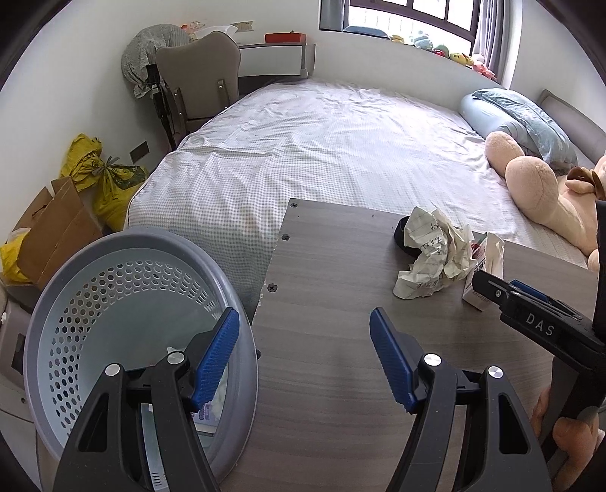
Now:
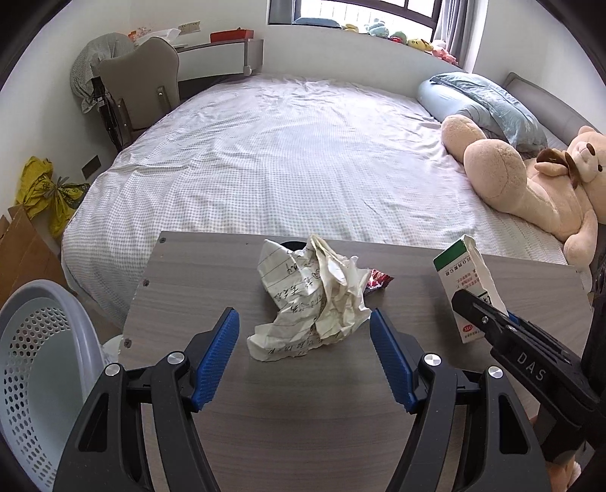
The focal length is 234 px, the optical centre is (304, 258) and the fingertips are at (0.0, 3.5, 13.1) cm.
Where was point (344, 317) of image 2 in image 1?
[462, 264]
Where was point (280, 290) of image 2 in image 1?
[427, 241]
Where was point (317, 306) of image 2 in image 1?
[446, 255]
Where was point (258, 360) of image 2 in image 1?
[400, 298]
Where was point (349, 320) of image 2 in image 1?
[466, 266]
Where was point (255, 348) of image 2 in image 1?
[404, 285]
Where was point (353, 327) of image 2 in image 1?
[465, 272]
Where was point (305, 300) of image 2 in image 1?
[443, 248]
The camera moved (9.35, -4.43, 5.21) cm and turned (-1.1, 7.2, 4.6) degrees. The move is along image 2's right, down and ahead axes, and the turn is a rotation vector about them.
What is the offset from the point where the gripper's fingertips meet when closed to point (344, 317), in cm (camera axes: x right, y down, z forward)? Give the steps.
Match in image 1: (462, 264)
Lens distortion: too large to triangulate
Estimated depth ≈ 13.4 cm
Right of the camera ≈ 2.4 cm
Down from the camera ≈ 3.5 cm
From the fingertips = (right, down, depth) - fingertips = (2.4, 3.5, 13.4) - (0.0, 3.5, 13.1) = (2.4, 0.0, 0.3) cm
Between the fingers? maybe
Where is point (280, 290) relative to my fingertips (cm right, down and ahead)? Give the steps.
Match in image 1: (427, 241)
Lens distortion: too large to triangulate
Estimated depth ≈ 13.6 cm
Right of the camera = (x - centre x) × depth / focal length = (280 - 304) × 13.6 / 234 = -1.4 cm
Down from the camera = (y - centre y) × depth / focal length = (290 - 258) × 13.6 / 234 = 1.9 cm
From the fingertips = (right, down, depth) - fingertips = (-1.4, 1.9, 13.6) - (0.0, 3.5, 13.1) = (-1.4, -1.6, 0.5) cm
Between the fingers? maybe
